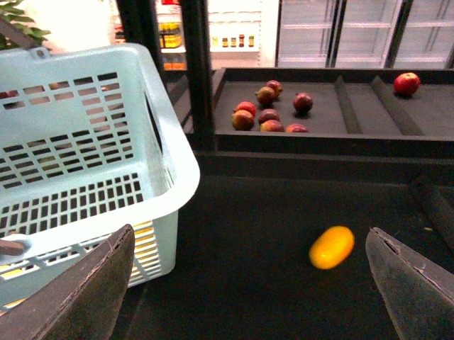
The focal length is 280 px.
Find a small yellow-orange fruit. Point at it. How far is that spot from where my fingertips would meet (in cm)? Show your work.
Where the fingertips would meet: pixel (249, 236), depth ≈ 10.0 cm
Small yellow-orange fruit: pixel (332, 246), depth ≈ 53.3 cm
Forward = object depth - fingertip depth = 53.3 - 10.0 = 43.3 cm
Right of the fingertips ≈ 19.1 cm
Down from the fingertips ≈ 11.7 cm
Straight-line distance = √(forward² + right² + down²) = √(43.3² + 19.1² + 11.7²) = 48.8 cm
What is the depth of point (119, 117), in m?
0.423
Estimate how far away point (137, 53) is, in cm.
36.8
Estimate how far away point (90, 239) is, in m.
0.179
